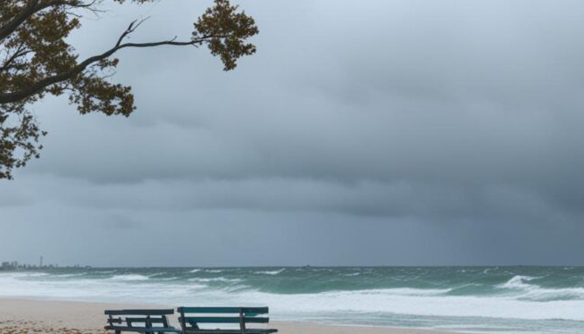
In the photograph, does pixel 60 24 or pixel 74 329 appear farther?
pixel 74 329

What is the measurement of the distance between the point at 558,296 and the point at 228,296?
2339cm

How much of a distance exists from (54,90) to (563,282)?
5290cm

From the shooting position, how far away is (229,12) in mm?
13715

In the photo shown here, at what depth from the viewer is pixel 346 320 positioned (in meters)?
27.6

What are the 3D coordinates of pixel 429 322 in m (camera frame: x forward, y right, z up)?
(25.80, 5.00, -5.68)

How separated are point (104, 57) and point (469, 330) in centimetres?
1438

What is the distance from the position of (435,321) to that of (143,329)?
47.7 ft

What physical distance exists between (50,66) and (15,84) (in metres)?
1.10

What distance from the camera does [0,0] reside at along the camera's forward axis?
1540 cm

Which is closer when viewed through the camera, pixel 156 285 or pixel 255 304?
pixel 255 304

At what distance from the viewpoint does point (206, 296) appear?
51996 millimetres

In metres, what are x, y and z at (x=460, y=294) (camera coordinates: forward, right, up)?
(50.59, 12.03, -9.09)

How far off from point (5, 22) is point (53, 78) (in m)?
3.61

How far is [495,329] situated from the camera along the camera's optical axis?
75.0 ft

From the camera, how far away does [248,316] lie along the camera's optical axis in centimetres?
1499

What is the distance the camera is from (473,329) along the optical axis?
22873 millimetres

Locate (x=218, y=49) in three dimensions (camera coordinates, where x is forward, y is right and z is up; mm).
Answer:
(13874, -1400, 2236)

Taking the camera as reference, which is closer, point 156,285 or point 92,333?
point 92,333

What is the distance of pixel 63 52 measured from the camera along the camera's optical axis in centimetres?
1722

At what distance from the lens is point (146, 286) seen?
71.3m

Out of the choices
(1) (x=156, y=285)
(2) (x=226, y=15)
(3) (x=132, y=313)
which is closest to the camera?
(2) (x=226, y=15)

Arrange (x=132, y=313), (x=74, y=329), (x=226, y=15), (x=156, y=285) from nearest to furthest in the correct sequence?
(x=226, y=15), (x=132, y=313), (x=74, y=329), (x=156, y=285)
